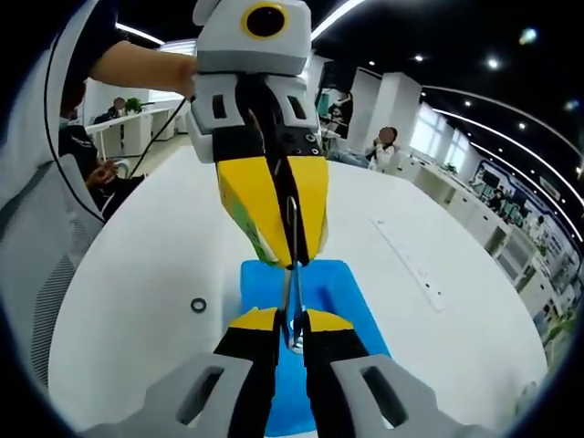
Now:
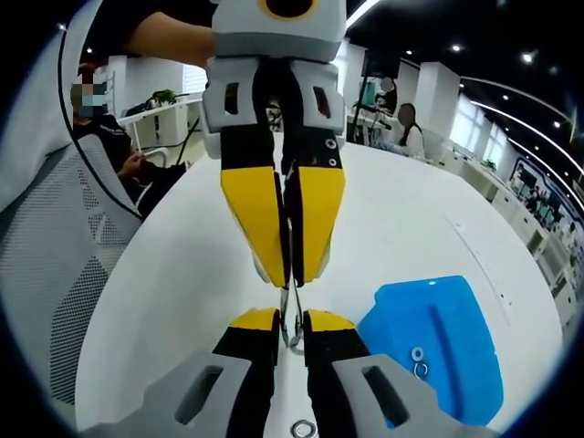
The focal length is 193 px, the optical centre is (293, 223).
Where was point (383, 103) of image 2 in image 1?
[339, 113]
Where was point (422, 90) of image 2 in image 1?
[383, 100]
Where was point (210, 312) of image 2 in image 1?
[144, 283]
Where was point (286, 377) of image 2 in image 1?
[186, 328]
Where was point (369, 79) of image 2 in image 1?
[324, 91]
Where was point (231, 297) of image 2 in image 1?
[158, 274]
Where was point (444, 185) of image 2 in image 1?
[381, 188]
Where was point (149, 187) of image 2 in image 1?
[112, 197]
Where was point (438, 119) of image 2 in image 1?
[397, 127]
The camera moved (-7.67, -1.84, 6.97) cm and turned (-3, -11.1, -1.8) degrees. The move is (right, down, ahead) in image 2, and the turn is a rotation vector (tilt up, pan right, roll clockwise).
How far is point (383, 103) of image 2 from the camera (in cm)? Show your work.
In image 1: (339, 113)
Lens distortion: too large to triangulate
Estimated depth ~ 176.5 cm
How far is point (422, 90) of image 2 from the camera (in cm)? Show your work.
In image 1: (383, 100)
Lens distortion: too large to triangulate
Estimated depth ~ 270.8 cm
